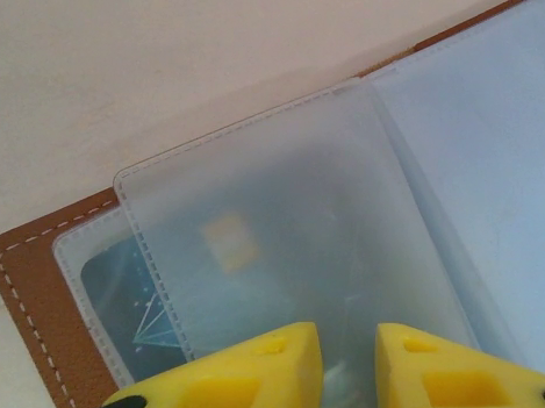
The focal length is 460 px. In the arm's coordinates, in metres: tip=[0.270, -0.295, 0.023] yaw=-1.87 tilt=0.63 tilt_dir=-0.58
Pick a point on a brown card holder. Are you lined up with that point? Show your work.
Brown card holder: pixel (24, 270)
Going straight down, the gripper lands at: (341, 343)
Error right in the picture ≈ -0.065 m
Error up in the picture ≈ 0.017 m
Picture right, in the arm's axes = (cos(yaw), sin(yaw)) = (cos(-1.87), sin(-1.87)) = (-0.295, -0.956)
Picture up, in the arm's axes = (-sin(yaw), cos(yaw)) = (0.956, -0.295)
Move = error right × picture right + error up × picture up = -0.065 × (-0.295, -0.956) + 0.017 × (0.956, -0.295) = (0.035, 0.057) m
New position = tip + move = (0.270, -0.295) + (0.035, 0.057) = (0.305, -0.238) m
Distance to move = √(0.035² + 0.057²) = 0.067 m
Lined up (within 0.02 m)? 0.067 ≥ 0.02, so no
